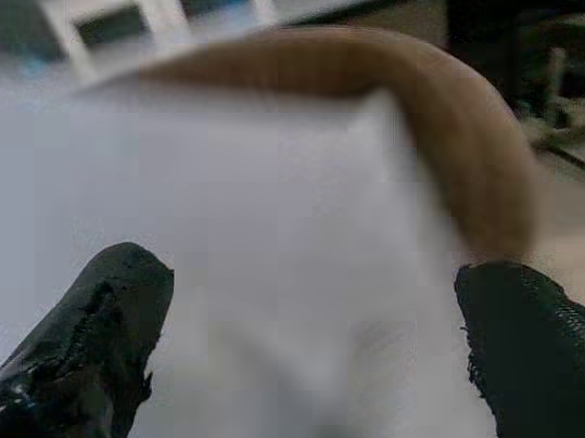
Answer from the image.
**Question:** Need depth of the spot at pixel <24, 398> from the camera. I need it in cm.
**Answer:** 5.5 centimeters

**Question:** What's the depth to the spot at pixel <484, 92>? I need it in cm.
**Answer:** 59.2 centimeters

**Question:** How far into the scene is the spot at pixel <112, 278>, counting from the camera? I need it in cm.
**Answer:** 7.7 centimeters

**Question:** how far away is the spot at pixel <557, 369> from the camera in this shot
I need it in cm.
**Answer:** 6.9 centimeters

